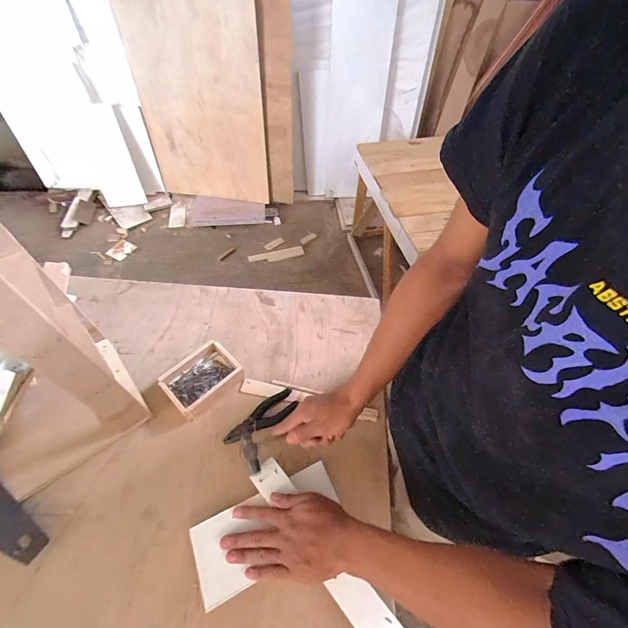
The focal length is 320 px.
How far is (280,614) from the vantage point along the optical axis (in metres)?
0.450

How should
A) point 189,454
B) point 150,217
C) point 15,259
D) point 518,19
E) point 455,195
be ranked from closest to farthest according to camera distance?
1. point 15,259
2. point 189,454
3. point 455,195
4. point 518,19
5. point 150,217

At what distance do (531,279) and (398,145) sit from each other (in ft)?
4.691

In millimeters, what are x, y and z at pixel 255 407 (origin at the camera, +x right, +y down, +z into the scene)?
(-111, 177, 615)

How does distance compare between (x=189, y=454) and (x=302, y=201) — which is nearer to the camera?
(x=189, y=454)

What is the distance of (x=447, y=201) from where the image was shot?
1.261 m

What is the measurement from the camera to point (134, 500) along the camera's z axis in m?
0.526

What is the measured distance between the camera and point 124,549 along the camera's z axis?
0.487 metres

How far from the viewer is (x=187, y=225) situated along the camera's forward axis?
6.732ft

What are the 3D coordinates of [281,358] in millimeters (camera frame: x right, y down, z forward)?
(-68, 94, 680)

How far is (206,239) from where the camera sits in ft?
6.611

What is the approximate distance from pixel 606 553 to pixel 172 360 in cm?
67.6

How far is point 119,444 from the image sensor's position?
1.871 feet

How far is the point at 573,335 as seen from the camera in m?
0.208

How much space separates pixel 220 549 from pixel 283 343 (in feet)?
1.215

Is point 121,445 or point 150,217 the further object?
point 150,217

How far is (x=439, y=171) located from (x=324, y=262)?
80.8cm

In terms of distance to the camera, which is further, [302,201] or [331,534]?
[302,201]

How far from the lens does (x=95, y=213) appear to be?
7.039ft

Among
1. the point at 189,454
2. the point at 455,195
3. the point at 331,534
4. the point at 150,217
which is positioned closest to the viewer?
the point at 331,534

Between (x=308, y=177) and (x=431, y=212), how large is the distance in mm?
1107

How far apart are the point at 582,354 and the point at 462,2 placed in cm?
202.2

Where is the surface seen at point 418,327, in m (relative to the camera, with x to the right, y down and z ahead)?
(0.155, 0.020, 0.481)
